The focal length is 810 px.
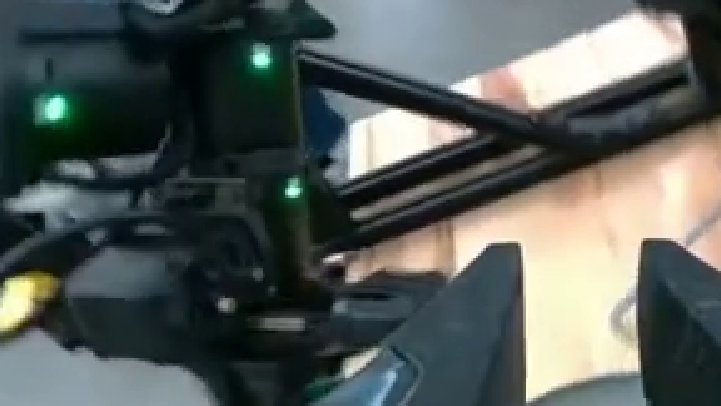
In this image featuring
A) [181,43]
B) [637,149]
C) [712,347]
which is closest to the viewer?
[712,347]

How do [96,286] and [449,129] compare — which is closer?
[96,286]

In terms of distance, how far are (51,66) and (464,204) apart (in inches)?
16.93

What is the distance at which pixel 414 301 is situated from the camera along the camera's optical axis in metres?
0.325

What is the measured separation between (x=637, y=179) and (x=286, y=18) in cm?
37.4

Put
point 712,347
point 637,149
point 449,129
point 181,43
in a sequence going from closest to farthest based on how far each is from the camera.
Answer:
point 712,347
point 181,43
point 637,149
point 449,129

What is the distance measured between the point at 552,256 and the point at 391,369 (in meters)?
0.559

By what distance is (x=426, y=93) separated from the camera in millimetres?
614

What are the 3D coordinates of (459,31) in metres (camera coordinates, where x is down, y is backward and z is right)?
(-0.494, -2.295, 0.287)

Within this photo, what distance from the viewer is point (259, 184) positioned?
0.345m

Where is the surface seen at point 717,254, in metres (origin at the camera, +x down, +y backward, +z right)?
(0.037, -0.538, 0.249)

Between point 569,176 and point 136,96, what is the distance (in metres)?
0.427

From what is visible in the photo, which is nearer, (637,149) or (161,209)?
(161,209)

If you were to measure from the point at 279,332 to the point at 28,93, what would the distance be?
130mm

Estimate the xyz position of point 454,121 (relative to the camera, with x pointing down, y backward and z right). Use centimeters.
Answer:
(-6.4, -62.8, 7.4)

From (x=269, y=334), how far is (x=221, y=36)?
122mm

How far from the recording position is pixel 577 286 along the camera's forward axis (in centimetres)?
57.9

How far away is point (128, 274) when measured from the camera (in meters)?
0.325

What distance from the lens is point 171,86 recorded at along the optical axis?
12.90 inches

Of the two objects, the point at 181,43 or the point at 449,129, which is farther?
the point at 449,129

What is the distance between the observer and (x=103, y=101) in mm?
310

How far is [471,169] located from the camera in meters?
0.694

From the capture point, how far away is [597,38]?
2.516ft
